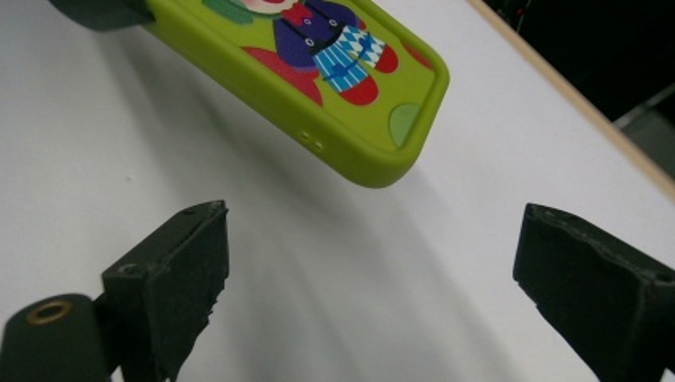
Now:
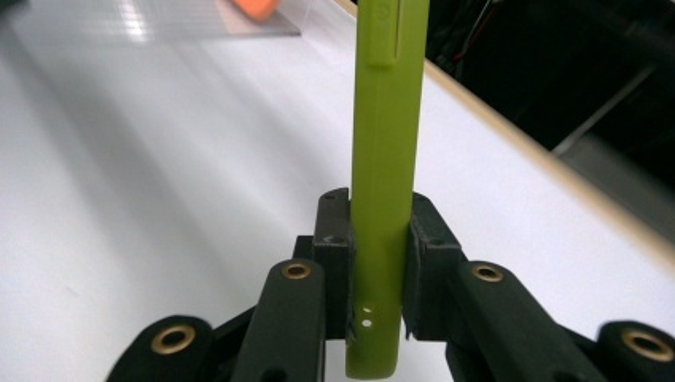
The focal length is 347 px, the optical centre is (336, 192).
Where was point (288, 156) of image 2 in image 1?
hidden
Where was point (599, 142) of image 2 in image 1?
[665, 121]
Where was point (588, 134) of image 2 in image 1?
[652, 111]
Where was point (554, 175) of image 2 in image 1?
[608, 135]
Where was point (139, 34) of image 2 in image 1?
out of view
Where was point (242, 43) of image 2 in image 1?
out of view
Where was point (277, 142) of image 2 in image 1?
hidden
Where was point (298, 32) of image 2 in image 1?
out of view
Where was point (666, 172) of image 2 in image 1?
out of view
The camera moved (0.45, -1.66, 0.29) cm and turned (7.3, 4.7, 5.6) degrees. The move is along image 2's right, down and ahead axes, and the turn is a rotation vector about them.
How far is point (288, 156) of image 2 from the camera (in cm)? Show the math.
Same point in image 1: hidden, so can't triangulate
Depth by eye ≈ 22.2 cm
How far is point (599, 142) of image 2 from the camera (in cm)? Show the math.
Same point in image 1: (665, 121)
Lens distortion: small
Corrected for the turn = (665, 121) rotated by (-7.3, -4.7, -5.6) degrees = (603, 142)
Disparity in x = 603 - 599 = 4 px, too small to triangulate
Depth by eye ≈ 141.1 cm
